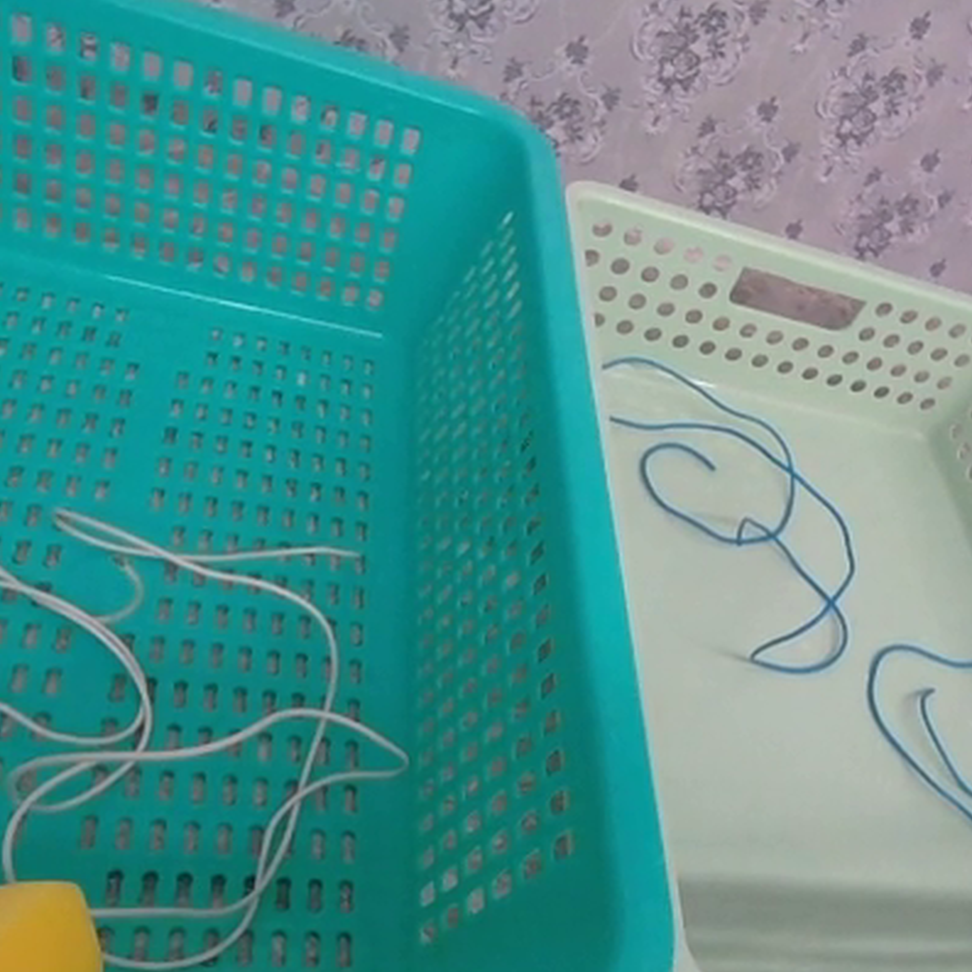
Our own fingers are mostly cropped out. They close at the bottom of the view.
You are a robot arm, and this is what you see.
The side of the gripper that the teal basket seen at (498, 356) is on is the left.
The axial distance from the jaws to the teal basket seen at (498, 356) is 260 mm.
